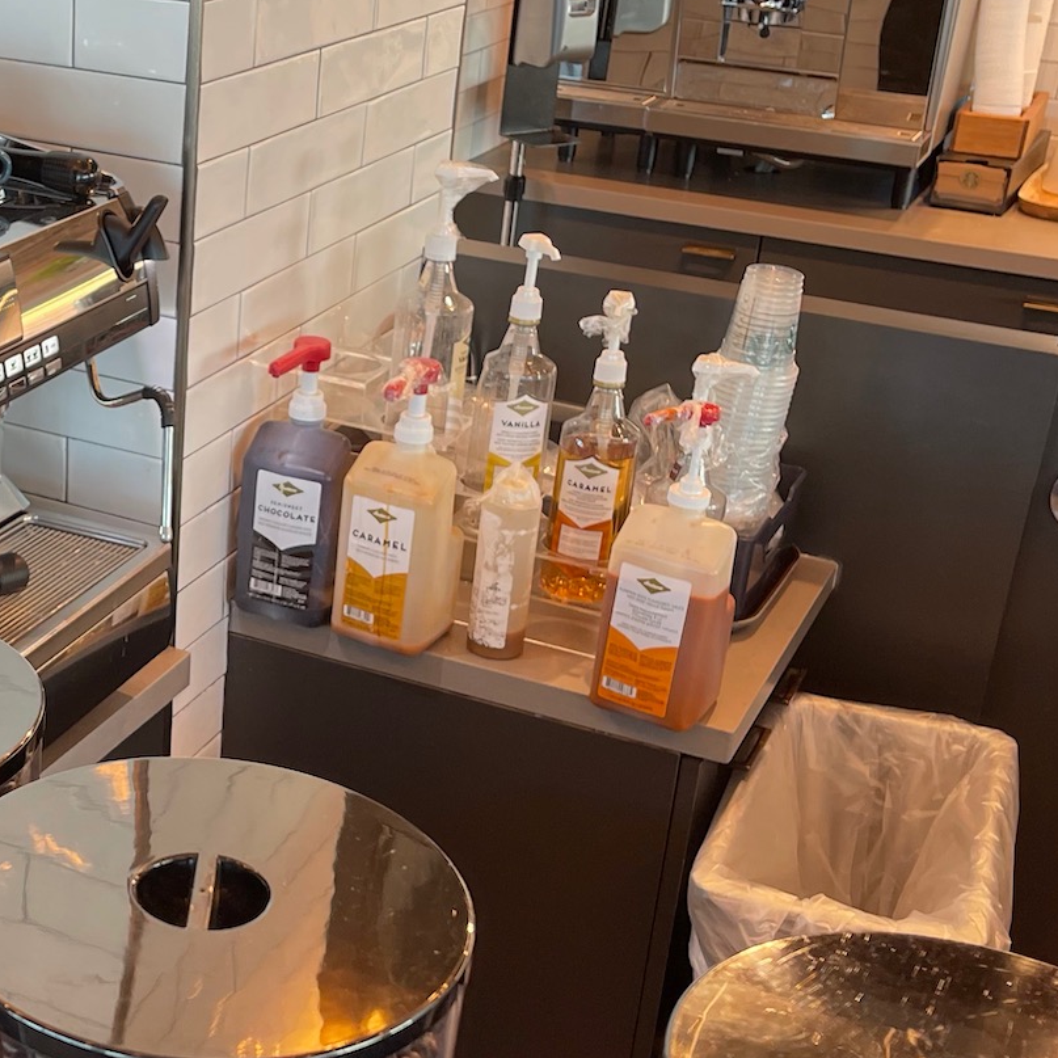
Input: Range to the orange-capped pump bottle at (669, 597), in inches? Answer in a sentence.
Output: The orange-capped pump bottle at (669, 597) has a depth from the camera of 83.3 in.
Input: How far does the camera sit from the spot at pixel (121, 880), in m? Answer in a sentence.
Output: The estimated depth of the spot at pixel (121, 880) from the camera is 1.071 m.
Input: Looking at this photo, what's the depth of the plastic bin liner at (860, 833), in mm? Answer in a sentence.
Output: The estimated depth of the plastic bin liner at (860, 833) from the camera is 2481 mm.
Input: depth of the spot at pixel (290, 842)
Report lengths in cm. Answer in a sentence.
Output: From where the picture was taken, the spot at pixel (290, 842) is about 109.4 cm away.
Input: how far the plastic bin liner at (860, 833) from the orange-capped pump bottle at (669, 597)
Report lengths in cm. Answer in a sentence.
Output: The segment joining the plastic bin liner at (860, 833) and the orange-capped pump bottle at (669, 597) has a length of 49.2 cm.
